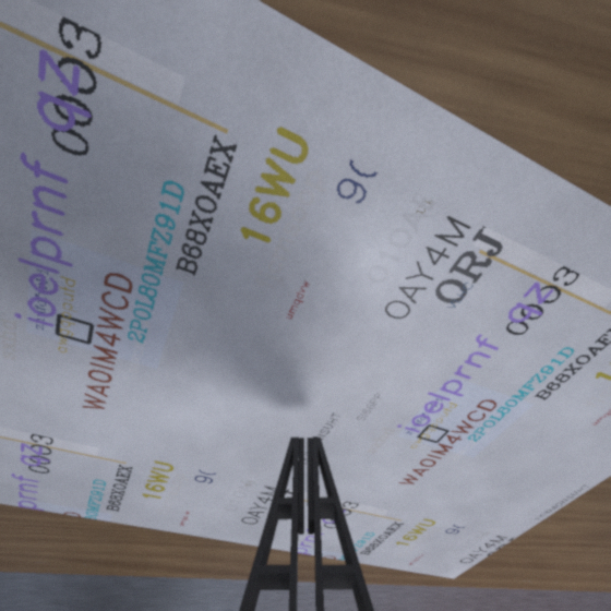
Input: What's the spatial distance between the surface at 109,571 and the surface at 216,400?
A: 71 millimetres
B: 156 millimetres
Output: B
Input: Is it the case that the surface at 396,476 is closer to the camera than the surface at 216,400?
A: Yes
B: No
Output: B
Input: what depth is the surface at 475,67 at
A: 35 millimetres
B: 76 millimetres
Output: B
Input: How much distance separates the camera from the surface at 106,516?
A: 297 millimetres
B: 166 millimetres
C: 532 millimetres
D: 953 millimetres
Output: B
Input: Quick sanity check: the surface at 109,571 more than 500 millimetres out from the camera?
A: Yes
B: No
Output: B
